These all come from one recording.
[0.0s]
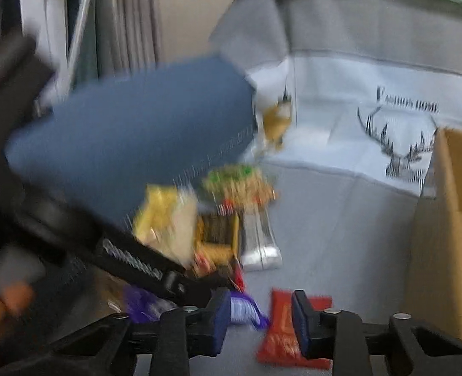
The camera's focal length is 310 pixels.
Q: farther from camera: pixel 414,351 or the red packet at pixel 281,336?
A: The red packet at pixel 281,336
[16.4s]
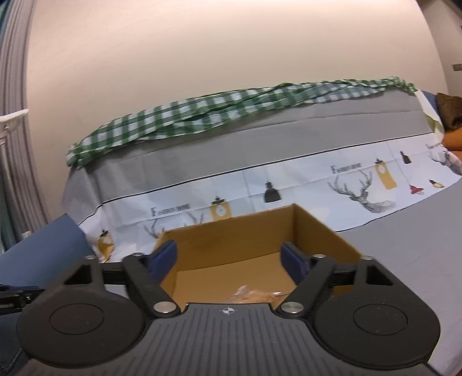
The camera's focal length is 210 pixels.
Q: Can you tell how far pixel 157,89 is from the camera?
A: 77.6 cm
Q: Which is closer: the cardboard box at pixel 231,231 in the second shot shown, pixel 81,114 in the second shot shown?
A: The cardboard box at pixel 231,231 in the second shot shown
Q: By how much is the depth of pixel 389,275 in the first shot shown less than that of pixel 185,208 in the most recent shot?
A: 39.0 cm
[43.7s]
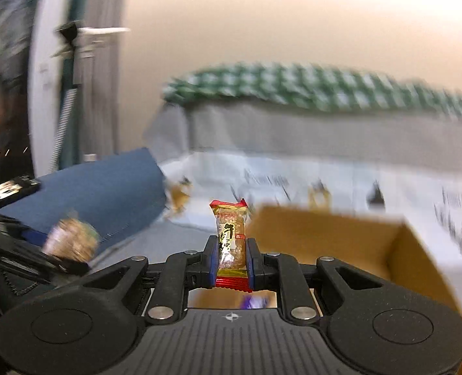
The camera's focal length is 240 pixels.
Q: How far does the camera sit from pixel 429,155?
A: 53.7 cm
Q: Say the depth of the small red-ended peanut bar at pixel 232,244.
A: 14.4 cm
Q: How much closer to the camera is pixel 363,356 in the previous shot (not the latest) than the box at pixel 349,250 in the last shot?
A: 37.9 cm
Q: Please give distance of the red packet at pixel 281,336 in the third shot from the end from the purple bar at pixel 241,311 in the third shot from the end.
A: 4.6 cm
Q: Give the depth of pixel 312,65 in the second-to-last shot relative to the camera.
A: 79.3 cm
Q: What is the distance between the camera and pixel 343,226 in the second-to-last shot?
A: 53.0 cm
